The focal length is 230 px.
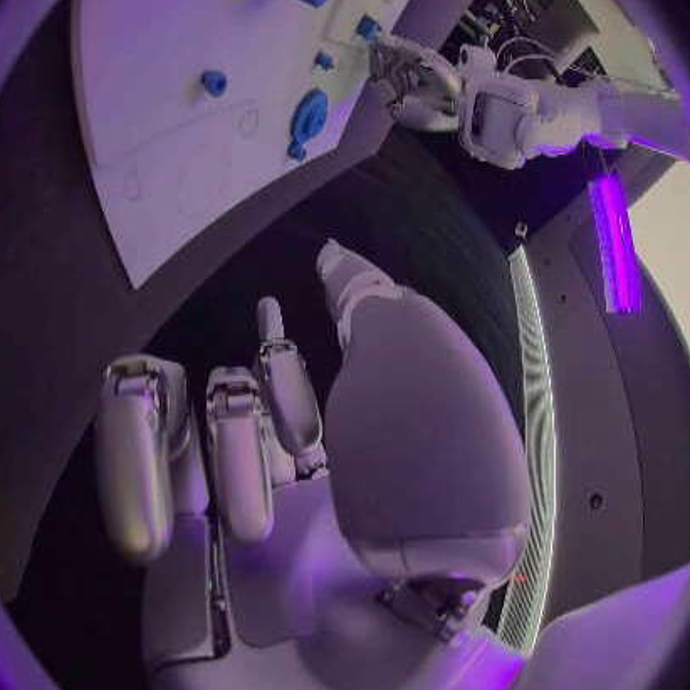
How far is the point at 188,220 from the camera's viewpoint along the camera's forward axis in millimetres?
178

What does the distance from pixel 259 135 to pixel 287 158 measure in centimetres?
8.6

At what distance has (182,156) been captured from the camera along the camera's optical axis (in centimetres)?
12.3

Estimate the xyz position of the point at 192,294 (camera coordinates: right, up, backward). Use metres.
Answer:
(-0.216, 0.058, -0.273)

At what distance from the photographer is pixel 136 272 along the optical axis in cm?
14.6

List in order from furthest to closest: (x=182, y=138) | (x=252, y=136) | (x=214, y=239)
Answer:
1. (x=214, y=239)
2. (x=252, y=136)
3. (x=182, y=138)

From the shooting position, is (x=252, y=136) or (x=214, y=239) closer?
(x=252, y=136)

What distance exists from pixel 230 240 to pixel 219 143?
0.503 ft

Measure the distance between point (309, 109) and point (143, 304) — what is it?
263mm

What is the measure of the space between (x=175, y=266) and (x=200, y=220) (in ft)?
0.186

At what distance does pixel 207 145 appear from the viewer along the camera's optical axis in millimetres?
138

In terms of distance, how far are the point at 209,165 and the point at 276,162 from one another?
0.383 feet

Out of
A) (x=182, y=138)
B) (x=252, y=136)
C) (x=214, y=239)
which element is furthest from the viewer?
(x=214, y=239)

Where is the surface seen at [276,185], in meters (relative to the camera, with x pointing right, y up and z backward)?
(-0.104, 0.197, -0.304)

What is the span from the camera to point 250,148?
19.0 centimetres

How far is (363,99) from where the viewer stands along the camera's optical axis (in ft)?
1.078

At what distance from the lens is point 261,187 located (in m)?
0.258

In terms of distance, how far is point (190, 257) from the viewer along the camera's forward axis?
226 millimetres

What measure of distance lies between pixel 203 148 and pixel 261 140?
7.8 cm

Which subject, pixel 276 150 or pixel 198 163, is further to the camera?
pixel 276 150

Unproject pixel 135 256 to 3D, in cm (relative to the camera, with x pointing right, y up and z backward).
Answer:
(-17.6, 6.1, -13.4)

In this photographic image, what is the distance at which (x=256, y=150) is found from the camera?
0.655 ft
